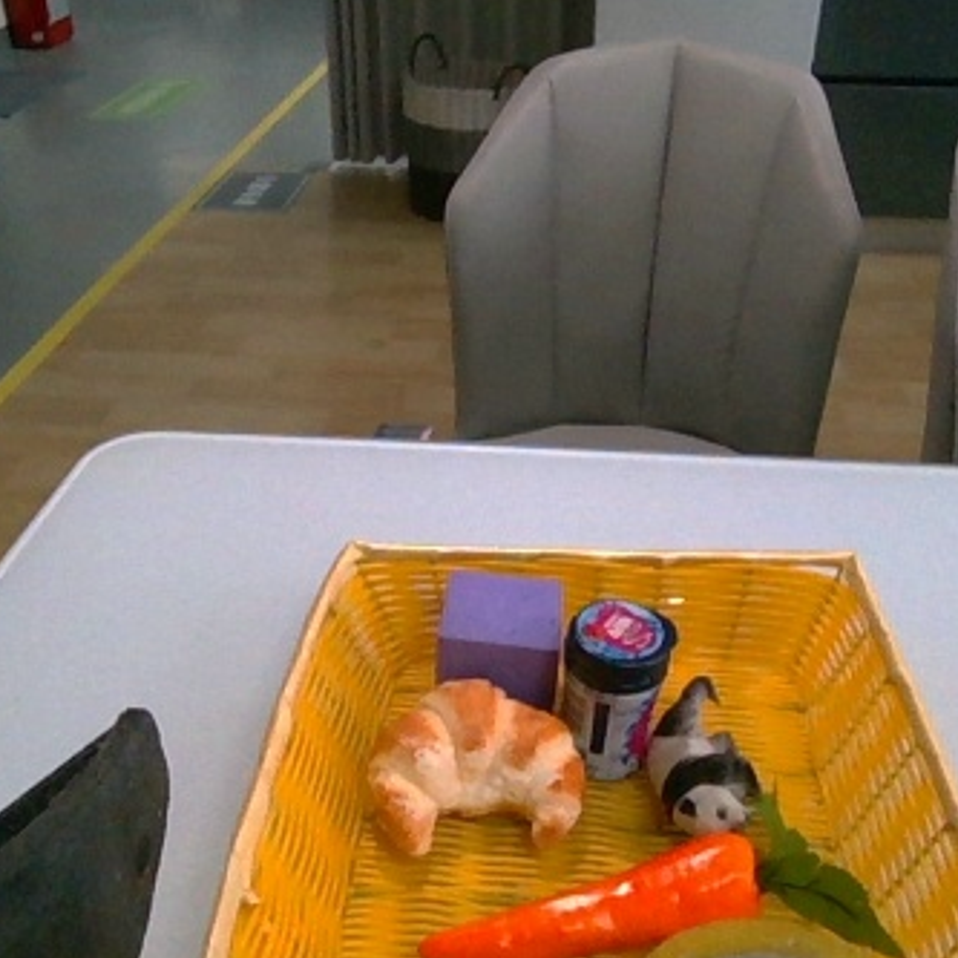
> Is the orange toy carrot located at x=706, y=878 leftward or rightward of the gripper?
Right.
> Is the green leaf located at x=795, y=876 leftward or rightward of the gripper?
Right.
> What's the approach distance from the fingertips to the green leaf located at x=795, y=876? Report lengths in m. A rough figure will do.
Approximately 0.25 m.
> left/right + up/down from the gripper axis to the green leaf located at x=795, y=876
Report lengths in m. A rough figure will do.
Right by 0.11 m; down by 0.29 m.
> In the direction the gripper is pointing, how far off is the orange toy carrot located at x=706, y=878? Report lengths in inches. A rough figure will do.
Approximately 10 in.
